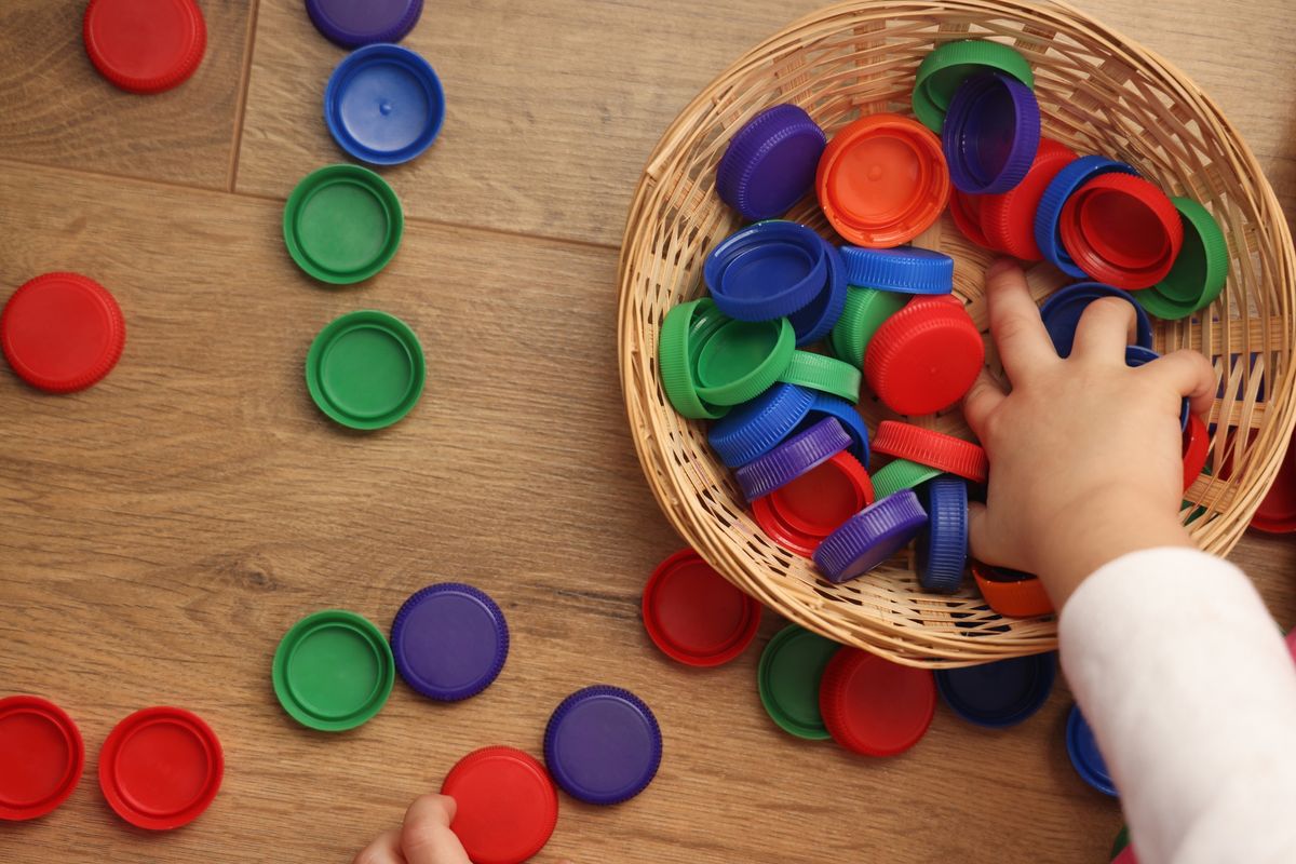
Measured across, the purple bottle cap at (603, 745) comes to 0.039 meters.
In real life, the purple cap lying flat at (792, 457) is about 0.036 meters long.
To grasp the blue bottle cap at (449, 642), the gripper must open about 0.039 meters.
The 3D distance between the red cap with ridged rim at (925, 356) and the red bottle cap at (882, 180) comes to 0.064 meters.
